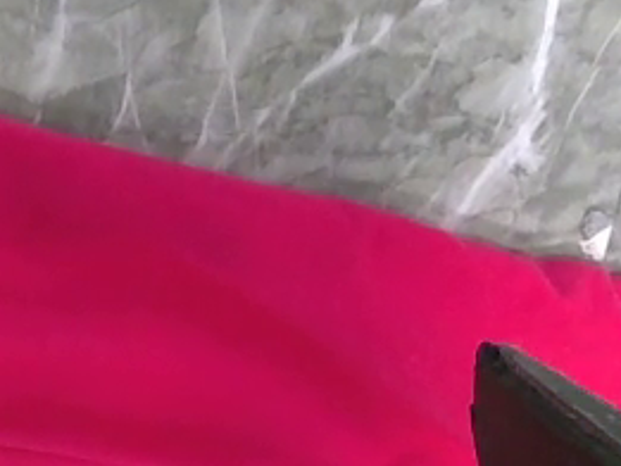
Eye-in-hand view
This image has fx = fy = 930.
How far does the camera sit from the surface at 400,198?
24.4 centimeters

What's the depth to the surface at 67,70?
20.5 centimeters

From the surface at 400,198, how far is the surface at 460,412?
6.5 centimeters

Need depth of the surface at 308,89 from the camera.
22.5 centimeters

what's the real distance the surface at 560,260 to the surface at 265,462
9.8 centimeters

